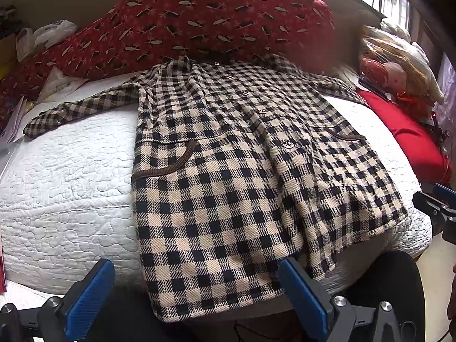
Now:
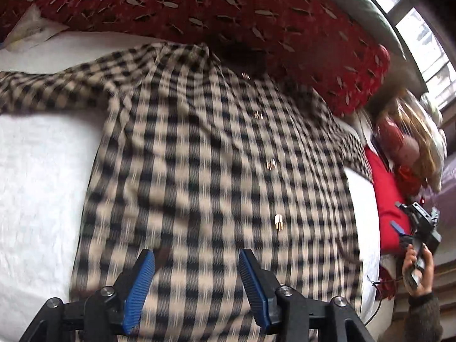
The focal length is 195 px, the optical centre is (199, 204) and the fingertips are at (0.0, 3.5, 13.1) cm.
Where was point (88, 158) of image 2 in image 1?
[133, 124]
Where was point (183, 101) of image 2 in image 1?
[181, 83]
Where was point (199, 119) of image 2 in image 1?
[195, 89]
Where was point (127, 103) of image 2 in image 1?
[150, 92]
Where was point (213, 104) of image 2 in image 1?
[199, 81]
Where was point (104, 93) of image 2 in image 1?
[134, 89]
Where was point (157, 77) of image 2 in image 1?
[164, 80]
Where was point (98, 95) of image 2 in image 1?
[130, 93]
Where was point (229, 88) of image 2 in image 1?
[206, 72]
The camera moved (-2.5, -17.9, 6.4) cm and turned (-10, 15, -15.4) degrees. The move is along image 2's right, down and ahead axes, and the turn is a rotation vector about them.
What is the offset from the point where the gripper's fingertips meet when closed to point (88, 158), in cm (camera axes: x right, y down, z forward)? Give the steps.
Match in image 1: (133, 124)
Lens distortion: too large to triangulate
Depth by eye ≈ 17.4 cm
Right of the camera ≈ -11.5 cm
Down from the camera ≈ -4.7 cm
Offset = (right, down, depth) - fingertips = (-11.5, -4.7, 17.4) - (0.0, 3.5, 13.1) = (-11.5, -8.2, 4.3) cm
Between the fingers? no
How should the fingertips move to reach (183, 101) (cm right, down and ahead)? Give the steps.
Match in image 1: (181, 83)
Lens distortion: too large to triangulate
Depth by eye ≈ 20.6 cm
Right of the camera ≈ -1.9 cm
Down from the camera ≈ -12.1 cm
Offset = (right, down, depth) - fingertips = (-1.9, -12.1, 20.6) - (0.0, 3.5, 13.1) = (-1.9, -15.6, 7.5) cm
Between the fingers? no
